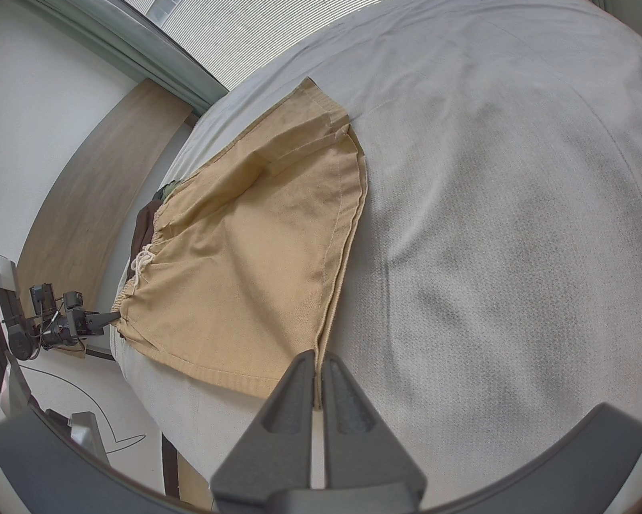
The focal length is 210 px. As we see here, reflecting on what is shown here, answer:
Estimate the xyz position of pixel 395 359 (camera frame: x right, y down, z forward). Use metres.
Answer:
(0.047, 0.064, 0.120)

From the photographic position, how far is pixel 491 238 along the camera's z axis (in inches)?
4.26

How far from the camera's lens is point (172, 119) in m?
0.912

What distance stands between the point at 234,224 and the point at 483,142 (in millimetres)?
266

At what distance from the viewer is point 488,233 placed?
110 mm

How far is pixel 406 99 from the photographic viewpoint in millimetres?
184

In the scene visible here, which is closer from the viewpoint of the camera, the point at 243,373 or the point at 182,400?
the point at 243,373

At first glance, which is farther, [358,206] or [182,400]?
[182,400]

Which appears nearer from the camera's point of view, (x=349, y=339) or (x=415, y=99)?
(x=349, y=339)

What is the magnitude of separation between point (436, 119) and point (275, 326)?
0.232 metres

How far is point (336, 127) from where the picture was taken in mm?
202

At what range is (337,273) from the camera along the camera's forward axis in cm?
14.9

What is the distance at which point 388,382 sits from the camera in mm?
117

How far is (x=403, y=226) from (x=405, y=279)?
4.0 cm

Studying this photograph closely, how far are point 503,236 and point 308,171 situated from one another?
0.179 metres

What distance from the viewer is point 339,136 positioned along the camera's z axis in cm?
19.5

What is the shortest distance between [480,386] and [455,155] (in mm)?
161

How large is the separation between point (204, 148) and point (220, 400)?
0.693m

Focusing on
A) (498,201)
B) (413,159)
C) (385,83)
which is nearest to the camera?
(498,201)

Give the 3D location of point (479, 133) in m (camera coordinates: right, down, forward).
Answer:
(0.131, -0.098, 0.127)

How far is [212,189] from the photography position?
266 mm

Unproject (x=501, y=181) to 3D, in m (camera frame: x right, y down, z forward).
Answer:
(0.126, -0.050, 0.111)

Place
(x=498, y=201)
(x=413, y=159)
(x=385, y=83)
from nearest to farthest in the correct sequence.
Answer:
(x=498, y=201)
(x=413, y=159)
(x=385, y=83)
